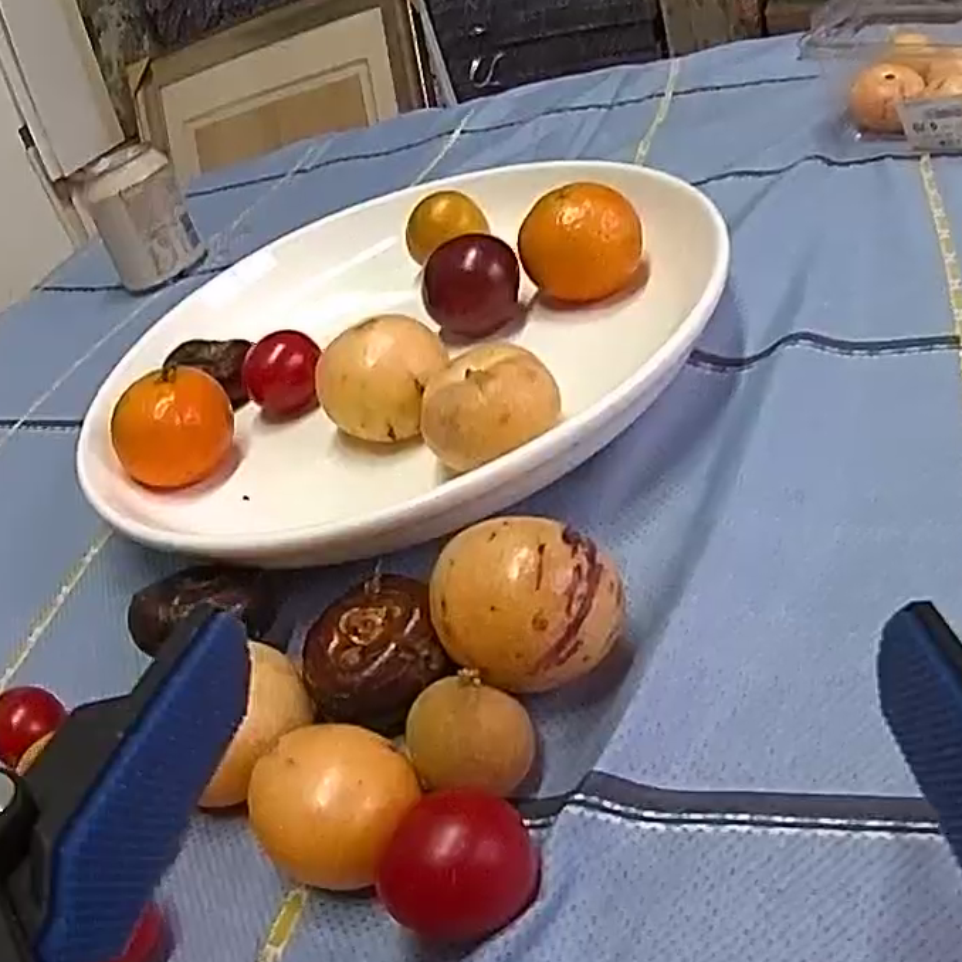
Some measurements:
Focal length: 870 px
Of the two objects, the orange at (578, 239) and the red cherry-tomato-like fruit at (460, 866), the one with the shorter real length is the red cherry-tomato-like fruit.
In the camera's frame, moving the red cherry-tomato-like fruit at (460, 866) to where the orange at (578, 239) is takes 0.025 metres right, 0.144 metres up and 0.181 metres forward.
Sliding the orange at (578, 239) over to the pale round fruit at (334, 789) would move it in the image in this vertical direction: down.
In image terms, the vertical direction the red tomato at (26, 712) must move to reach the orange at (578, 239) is up.
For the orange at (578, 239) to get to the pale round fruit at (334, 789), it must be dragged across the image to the left.
